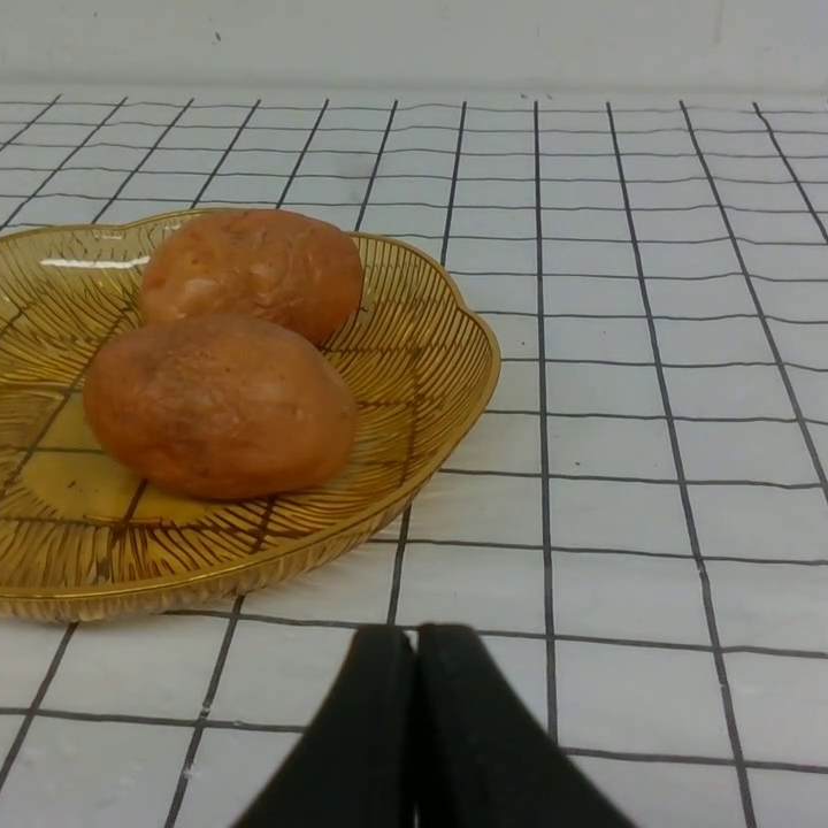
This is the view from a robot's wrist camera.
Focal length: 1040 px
Give me the longest visible dimension of the potato at pixel 217,400. I need it in inches.
Answer: 3.5 inches
I'm curious how wide the potato at pixel 217,400 is. I need it in inches.
Answer: 2.4 inches
Estimate depth: the potato at pixel 217,400. I need it in inches.
Answer: 12.9 inches
